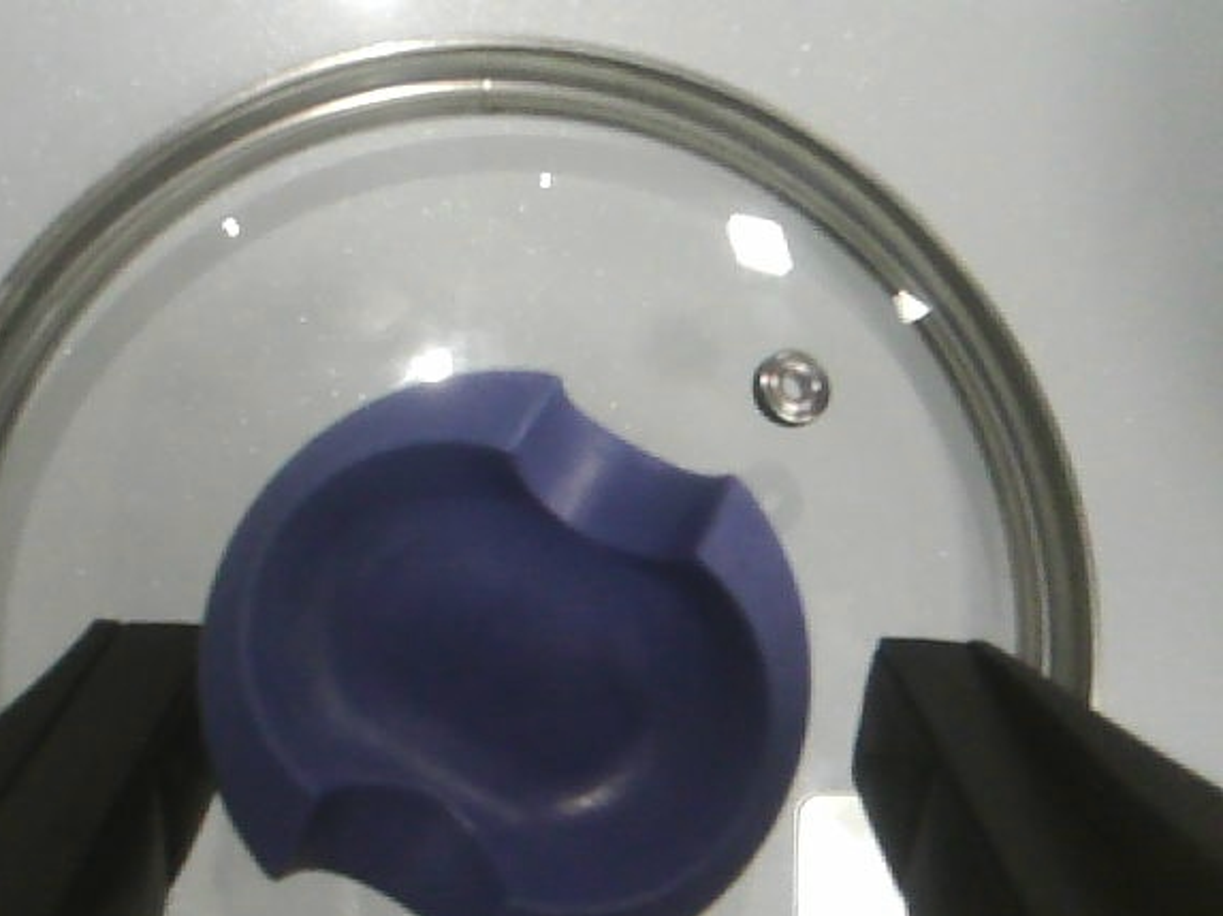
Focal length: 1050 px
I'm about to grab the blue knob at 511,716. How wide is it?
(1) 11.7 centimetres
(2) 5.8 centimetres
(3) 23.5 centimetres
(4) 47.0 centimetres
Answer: 2
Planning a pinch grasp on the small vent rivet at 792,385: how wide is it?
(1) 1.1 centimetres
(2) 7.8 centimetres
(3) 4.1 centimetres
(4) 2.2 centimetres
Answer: 1
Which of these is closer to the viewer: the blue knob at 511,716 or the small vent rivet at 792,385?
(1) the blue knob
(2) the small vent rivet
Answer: 1
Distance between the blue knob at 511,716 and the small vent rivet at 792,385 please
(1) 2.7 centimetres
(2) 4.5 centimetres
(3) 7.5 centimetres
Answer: 3
